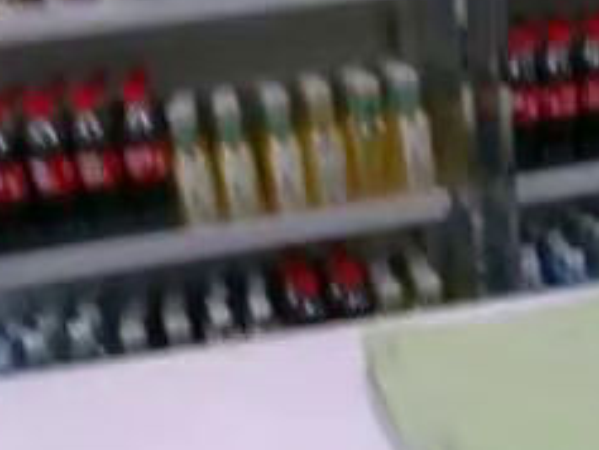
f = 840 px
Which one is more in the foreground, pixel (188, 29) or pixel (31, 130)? pixel (31, 130)
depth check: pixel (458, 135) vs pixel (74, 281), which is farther pixel (74, 281)
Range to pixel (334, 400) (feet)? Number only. 1.8
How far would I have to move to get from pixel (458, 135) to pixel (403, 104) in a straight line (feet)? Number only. 0.4
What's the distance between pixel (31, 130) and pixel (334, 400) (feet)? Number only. 3.0
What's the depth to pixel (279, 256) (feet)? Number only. 5.1
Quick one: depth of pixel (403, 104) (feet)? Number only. 4.5
